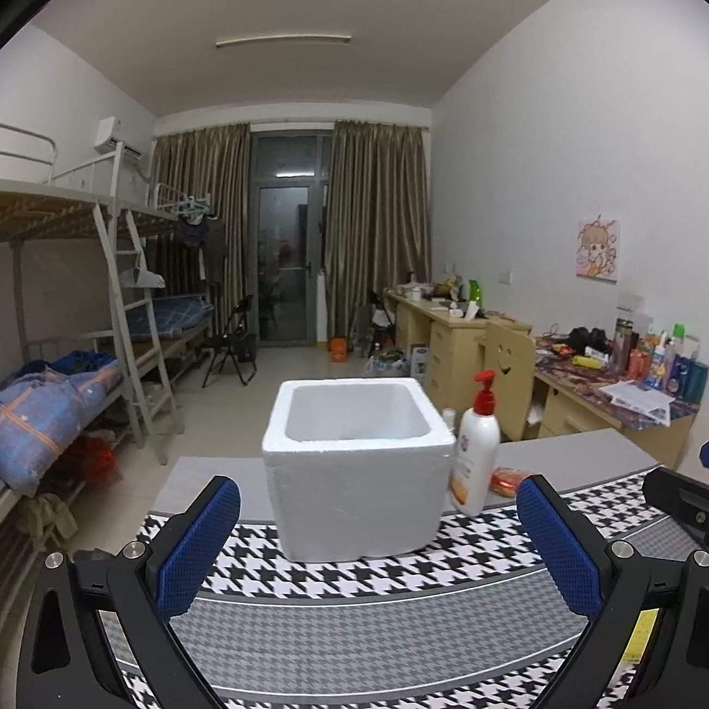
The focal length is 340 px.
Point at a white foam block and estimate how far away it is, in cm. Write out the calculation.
Pixel: (354, 454)
Endpoints: (266, 473), (449, 465)
Size in pixels = sqrt((449 - 266)^2 + (473 - 465)^2) = 183 px
Physical size: about 17.0 cm
Distance = focal length * physical size / size in pixels = 340 * 17.0 / 183 = 31.6 cm
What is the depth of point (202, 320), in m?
3.060
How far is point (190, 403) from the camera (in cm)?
235.7
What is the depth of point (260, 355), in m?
3.587
